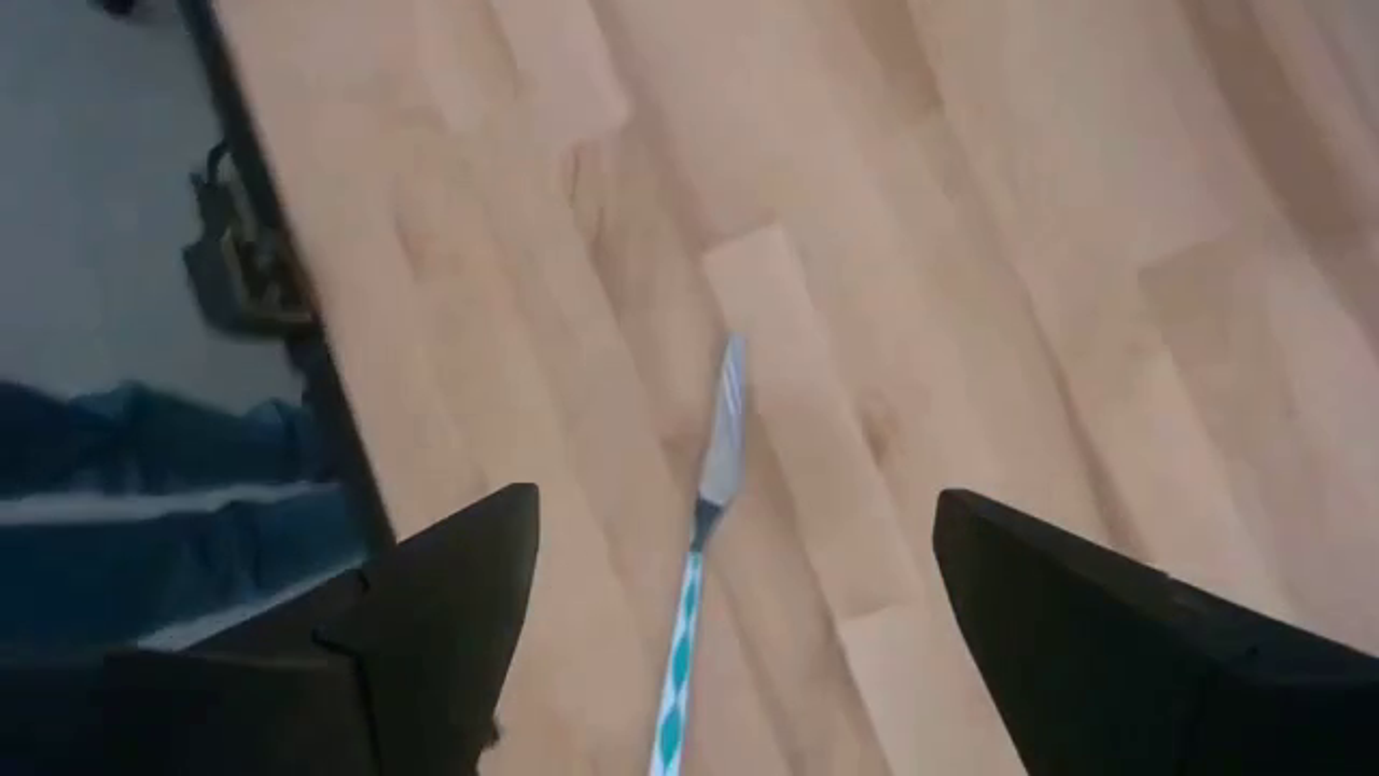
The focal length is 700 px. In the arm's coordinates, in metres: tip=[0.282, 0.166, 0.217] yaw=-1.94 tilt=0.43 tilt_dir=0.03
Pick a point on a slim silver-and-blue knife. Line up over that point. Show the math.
Slim silver-and-blue knife: pixel (684, 645)
Spot straight below the gripper: (790, 447)
Offset right in the picture ≈ -0.050 m
Offset up in the picture ≈ -0.095 m
Picture right, in the arm's axes = (cos(yaw), sin(yaw)) = (cos(-1.94), sin(-1.94)) = (-0.361, -0.933)
Picture up, in the arm's axes = (-sin(yaw), cos(yaw)) = (0.933, -0.361)
Move = offset right × picture right + offset up × picture up = -0.050 × (-0.361, -0.933) + (-0.095) × (0.933, -0.361) = (-0.071, 0.081) m
New position = tip + move = (0.282, 0.166) + (-0.071, 0.081) = (0.211, 0.247) m
Distance to move = √((-0.071)² + 0.081²) = 0.108 m
Lined up already (within 0.02 m)? 0.108 ≥ 0.02, so no
